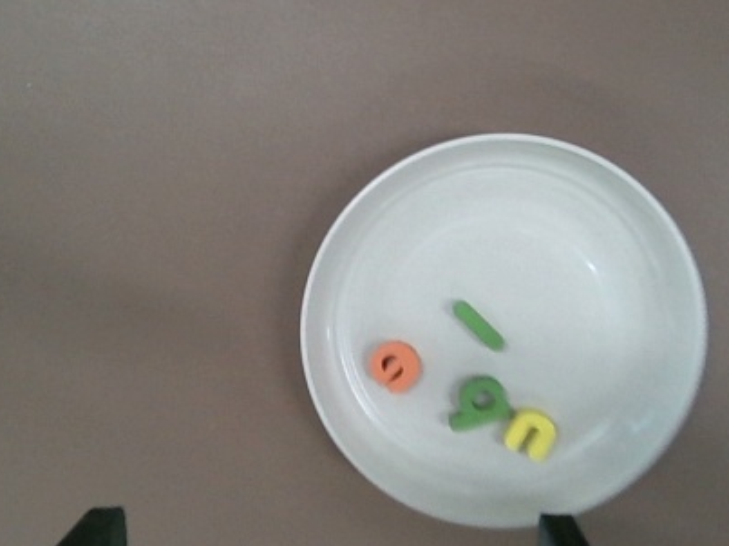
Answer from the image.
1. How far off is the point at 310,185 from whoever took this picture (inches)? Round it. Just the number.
14
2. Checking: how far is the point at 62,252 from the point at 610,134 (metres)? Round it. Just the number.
0.30
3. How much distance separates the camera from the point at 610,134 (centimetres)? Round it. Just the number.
35
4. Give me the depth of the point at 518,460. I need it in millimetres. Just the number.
369
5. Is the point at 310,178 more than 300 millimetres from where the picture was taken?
yes
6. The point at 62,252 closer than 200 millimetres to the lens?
no
